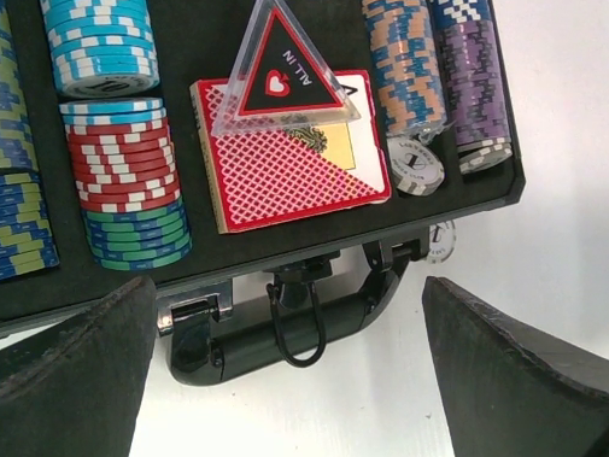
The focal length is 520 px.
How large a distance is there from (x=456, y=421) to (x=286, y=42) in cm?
16.8

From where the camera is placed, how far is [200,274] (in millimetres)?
216

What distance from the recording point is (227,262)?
22.3 centimetres

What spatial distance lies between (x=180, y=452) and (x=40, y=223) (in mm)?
143

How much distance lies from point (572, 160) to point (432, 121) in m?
0.243

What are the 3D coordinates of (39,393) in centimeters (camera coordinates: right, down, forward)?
(-4.1, 2.6, 8.0)

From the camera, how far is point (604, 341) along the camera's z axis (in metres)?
0.458

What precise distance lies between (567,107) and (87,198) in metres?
0.412

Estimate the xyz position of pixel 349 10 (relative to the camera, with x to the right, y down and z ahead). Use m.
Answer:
(0.023, -0.112, 0.266)

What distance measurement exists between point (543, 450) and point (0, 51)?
0.195 metres

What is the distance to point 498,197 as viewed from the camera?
0.318m

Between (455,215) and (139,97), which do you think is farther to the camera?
(455,215)

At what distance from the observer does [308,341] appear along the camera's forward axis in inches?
10.85

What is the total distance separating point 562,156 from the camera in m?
0.442

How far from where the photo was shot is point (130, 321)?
123 mm

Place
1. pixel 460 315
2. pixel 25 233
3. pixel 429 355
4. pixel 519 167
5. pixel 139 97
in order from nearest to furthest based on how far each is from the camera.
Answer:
1. pixel 460 315
2. pixel 25 233
3. pixel 139 97
4. pixel 519 167
5. pixel 429 355

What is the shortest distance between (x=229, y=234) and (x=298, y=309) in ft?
0.235

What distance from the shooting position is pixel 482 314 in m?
0.109

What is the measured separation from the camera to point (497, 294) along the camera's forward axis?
1.276 feet

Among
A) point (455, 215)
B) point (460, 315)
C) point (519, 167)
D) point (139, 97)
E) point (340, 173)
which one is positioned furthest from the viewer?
point (519, 167)

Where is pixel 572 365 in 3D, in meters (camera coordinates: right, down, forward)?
(0.043, 0.022, 0.083)

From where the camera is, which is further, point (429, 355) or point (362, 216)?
point (429, 355)
